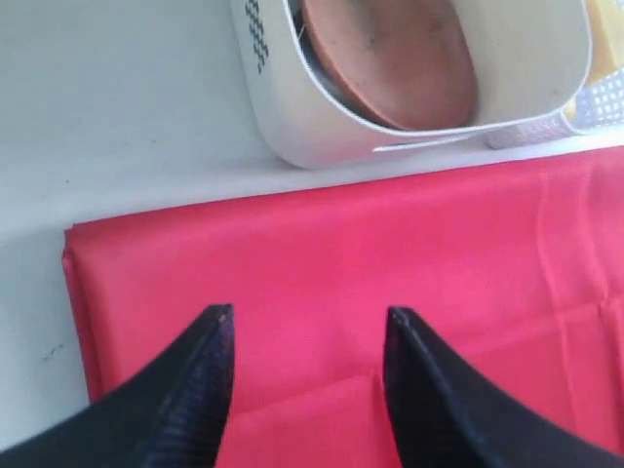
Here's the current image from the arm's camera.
(1) Which half of the photo, right or left, would you crop off to get rid of the part of the red cloth @ x=505, y=253?
Solution: Right.
(2) Swinging the camera right or left: which one points it more away from the red cloth @ x=505, y=253?
Solution: Left.
